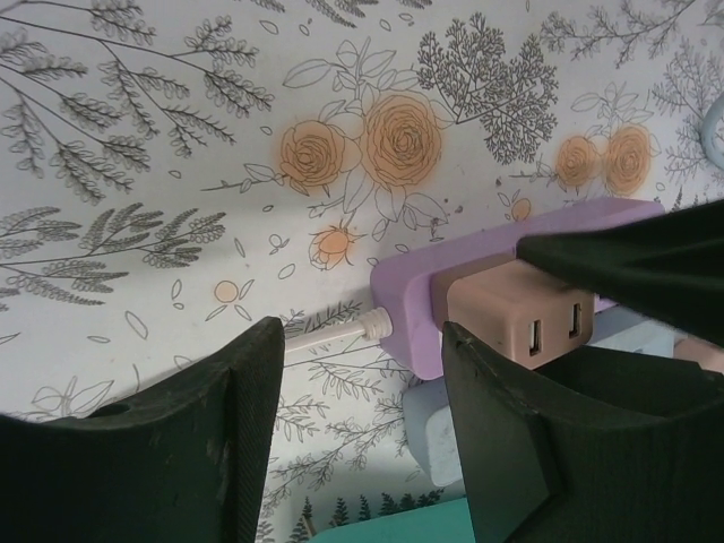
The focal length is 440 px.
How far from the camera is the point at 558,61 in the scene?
218 millimetres

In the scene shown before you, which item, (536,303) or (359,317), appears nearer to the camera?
(536,303)

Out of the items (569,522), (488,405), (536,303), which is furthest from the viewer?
(536,303)

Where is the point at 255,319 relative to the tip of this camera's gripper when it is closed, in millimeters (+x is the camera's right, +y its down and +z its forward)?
(-44, 1, 37)

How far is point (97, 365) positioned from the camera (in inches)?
6.52

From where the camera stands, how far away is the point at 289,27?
16.6 centimetres

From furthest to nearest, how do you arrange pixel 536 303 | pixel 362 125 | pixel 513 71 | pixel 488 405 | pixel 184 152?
pixel 513 71, pixel 362 125, pixel 184 152, pixel 536 303, pixel 488 405

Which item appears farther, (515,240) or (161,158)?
(515,240)

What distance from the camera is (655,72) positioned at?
246 mm

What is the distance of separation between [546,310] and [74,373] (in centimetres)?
16.9

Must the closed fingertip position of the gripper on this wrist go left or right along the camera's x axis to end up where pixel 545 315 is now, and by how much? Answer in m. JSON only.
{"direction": "right", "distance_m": 0.059}

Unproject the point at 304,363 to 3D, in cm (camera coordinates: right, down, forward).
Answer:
(-2.4, 4.1, 20.0)

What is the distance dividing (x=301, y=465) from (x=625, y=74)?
265mm

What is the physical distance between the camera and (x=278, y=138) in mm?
173

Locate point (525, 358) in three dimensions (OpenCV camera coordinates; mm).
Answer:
(55, 28, 144)

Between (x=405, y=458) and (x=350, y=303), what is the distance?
97mm

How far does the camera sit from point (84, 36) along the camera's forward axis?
0.14 metres

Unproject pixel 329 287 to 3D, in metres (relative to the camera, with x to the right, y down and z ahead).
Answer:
(-0.012, 0.007, 0.196)

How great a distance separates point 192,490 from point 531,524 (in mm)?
57

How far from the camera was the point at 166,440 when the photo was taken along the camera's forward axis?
0.06 metres

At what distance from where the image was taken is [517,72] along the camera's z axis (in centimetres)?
21.0

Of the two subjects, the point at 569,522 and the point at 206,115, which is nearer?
the point at 569,522

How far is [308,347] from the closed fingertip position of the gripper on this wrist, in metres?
0.05

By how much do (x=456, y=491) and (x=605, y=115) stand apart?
22.7 cm

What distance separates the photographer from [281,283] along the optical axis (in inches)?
7.36

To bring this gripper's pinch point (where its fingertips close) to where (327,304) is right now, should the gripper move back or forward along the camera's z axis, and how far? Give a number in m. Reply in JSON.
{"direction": "forward", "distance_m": 0.048}

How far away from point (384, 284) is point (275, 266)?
4.7 cm
